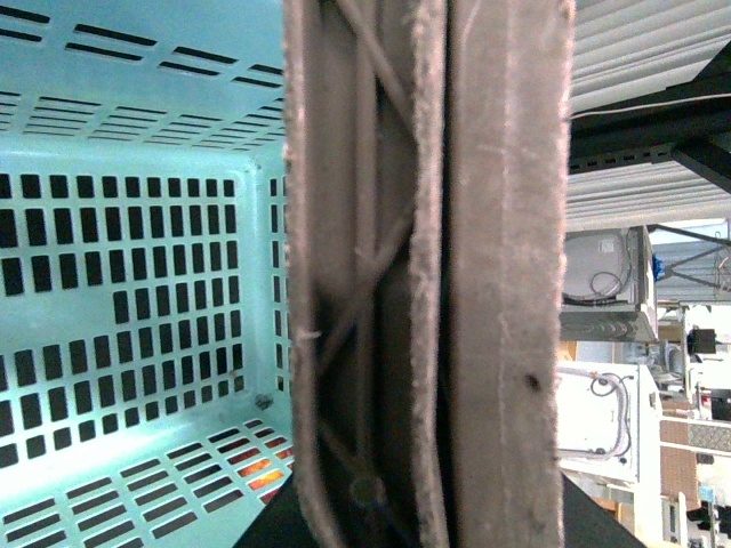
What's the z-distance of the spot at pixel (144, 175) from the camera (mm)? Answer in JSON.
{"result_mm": 289}
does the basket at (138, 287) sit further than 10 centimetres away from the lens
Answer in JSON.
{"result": true}
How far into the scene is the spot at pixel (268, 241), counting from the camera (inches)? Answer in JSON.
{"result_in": 13.4}
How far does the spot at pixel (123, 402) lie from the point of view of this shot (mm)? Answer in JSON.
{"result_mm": 273}
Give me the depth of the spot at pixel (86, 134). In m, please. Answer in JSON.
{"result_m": 0.239}
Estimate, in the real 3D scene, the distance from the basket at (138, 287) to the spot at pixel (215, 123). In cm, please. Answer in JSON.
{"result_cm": 11.3}
